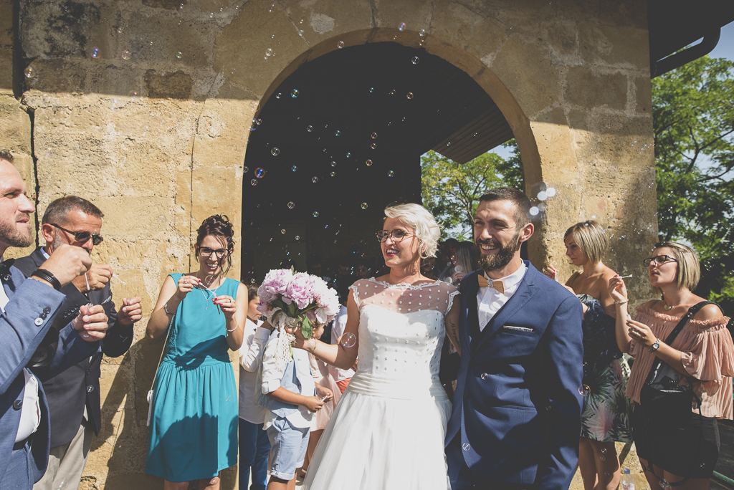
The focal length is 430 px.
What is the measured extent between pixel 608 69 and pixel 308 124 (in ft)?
21.8

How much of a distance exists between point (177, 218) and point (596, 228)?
3122mm

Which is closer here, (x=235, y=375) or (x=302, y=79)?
(x=235, y=375)

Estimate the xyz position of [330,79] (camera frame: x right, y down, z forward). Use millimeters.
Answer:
(-591, -2657, 6930)

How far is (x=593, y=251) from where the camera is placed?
10.6 feet

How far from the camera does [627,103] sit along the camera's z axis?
400 centimetres

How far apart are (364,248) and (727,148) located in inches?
558

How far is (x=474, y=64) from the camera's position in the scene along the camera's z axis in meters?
3.81

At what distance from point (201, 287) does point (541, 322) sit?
210 centimetres

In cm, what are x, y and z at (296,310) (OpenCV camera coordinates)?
(-38, 35, 232)

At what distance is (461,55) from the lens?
149 inches

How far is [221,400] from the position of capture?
9.20ft

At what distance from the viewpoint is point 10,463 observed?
5.10 feet

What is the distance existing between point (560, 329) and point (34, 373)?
7.36ft

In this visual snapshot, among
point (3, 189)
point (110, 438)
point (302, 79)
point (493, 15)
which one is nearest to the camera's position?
point (3, 189)

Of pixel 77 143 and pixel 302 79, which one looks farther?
pixel 302 79

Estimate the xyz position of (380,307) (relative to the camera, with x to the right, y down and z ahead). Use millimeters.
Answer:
(76, 339, 2338)

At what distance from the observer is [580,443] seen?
3.14 meters

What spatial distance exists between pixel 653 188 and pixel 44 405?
4652 mm

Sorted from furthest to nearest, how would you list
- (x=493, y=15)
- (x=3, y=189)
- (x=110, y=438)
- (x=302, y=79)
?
(x=302, y=79), (x=493, y=15), (x=110, y=438), (x=3, y=189)

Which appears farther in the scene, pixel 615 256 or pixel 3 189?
pixel 615 256

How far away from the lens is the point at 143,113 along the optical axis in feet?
10.4

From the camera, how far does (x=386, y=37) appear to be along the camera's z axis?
3725 mm
